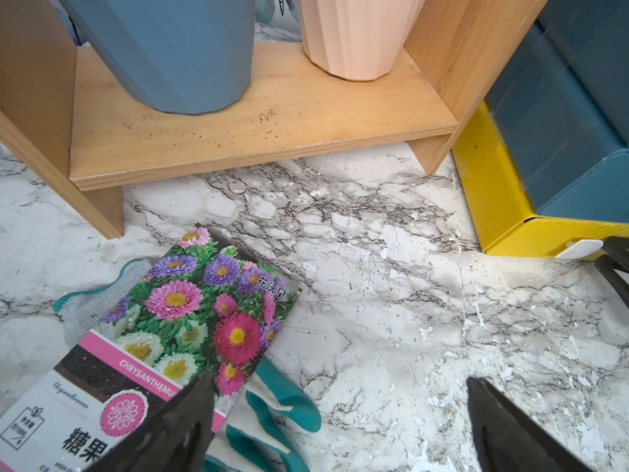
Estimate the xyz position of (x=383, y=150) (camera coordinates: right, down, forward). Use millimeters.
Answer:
(93, -107, 350)

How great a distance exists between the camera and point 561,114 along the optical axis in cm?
19.8

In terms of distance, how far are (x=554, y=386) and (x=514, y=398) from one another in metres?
0.047

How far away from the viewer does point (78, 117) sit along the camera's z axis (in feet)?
0.723

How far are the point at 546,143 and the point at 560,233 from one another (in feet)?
0.291

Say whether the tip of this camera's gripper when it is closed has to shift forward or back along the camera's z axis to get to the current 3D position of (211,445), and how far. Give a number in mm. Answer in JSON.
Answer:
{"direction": "forward", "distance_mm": 77}

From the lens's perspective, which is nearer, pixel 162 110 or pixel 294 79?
pixel 162 110

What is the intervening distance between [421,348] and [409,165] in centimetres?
21.6

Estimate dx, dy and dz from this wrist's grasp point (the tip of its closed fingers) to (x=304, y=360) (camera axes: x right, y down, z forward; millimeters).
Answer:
(-17, 46, 128)

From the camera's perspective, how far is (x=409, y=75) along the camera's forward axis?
303 millimetres

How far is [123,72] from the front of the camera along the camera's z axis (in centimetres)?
20.1

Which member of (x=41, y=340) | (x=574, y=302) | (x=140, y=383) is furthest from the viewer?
(x=574, y=302)

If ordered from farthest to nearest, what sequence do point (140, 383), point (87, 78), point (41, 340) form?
point (87, 78) → point (41, 340) → point (140, 383)

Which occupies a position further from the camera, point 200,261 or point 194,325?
point 200,261

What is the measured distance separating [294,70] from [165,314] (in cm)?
24.5

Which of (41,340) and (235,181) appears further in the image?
(235,181)

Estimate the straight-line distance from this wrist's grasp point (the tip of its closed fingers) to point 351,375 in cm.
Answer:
14.1

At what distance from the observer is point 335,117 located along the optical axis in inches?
10.07

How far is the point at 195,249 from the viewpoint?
0.241m

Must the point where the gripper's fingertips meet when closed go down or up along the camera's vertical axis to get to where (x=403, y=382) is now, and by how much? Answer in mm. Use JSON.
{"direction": "down", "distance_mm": 67}

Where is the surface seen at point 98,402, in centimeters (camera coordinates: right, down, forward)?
(-13.5, 9.8, 17.7)

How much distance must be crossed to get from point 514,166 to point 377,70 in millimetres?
167

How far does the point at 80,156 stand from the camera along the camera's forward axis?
205 mm

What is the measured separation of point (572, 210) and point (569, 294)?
12.0 cm

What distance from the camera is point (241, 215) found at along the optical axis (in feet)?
0.928

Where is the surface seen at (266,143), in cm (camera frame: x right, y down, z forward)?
(-4.0, -7.3, 23.1)

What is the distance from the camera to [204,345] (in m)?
0.204
